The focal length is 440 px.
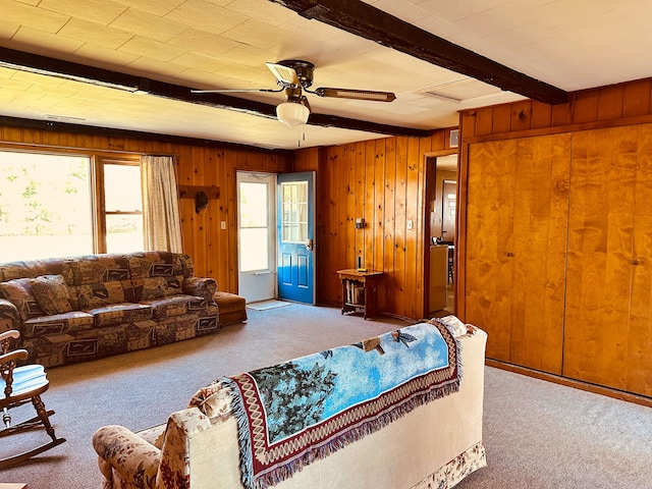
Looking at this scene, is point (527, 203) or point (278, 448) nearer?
point (278, 448)

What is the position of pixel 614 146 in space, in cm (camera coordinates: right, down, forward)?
(229, -78, 350)

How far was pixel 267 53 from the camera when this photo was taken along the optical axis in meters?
2.80

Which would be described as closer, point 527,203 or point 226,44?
point 226,44

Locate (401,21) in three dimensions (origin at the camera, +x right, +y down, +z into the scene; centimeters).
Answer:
(40, -116, 231)

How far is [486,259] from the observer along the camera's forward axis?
4.31 metres

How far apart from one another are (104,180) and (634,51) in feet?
18.1

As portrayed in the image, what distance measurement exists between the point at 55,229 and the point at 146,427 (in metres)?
3.31

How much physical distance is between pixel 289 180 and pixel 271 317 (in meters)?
2.28

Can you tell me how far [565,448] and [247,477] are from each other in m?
2.25

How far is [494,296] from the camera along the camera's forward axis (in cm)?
426

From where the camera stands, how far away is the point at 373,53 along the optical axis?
9.25 feet

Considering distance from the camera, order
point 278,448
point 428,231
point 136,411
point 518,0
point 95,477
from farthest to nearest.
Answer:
point 428,231
point 136,411
point 95,477
point 518,0
point 278,448

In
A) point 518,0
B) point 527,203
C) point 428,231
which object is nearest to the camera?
point 518,0

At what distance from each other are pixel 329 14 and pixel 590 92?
2740 millimetres

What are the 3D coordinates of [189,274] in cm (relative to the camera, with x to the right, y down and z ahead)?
(-176, 39, 572)

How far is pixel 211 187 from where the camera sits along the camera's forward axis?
6.50 meters

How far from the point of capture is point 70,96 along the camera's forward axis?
388 cm

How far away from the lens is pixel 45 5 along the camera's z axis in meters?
2.18

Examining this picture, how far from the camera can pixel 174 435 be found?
1.34 meters

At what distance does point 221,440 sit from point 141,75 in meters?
2.89

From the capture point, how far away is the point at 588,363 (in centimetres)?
371

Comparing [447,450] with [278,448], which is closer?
[278,448]
